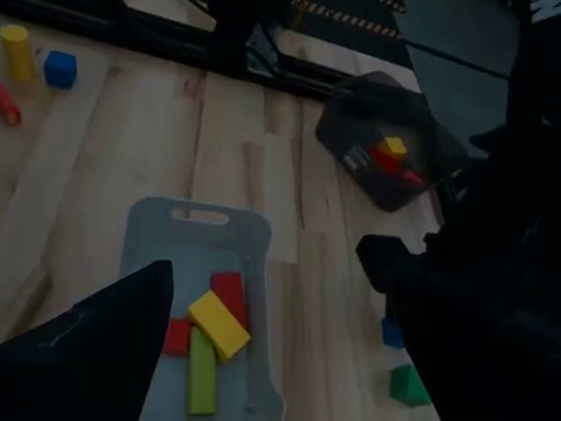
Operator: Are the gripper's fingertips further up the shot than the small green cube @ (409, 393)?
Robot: yes
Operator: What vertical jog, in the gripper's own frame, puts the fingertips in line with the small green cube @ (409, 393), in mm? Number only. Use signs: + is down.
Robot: 253
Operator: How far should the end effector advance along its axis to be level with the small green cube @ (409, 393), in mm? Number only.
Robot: 201
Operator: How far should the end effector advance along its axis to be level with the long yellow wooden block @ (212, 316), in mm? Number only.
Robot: 203
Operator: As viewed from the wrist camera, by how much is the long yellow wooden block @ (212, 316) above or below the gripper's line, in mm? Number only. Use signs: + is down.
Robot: 160
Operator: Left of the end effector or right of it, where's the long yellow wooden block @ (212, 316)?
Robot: left
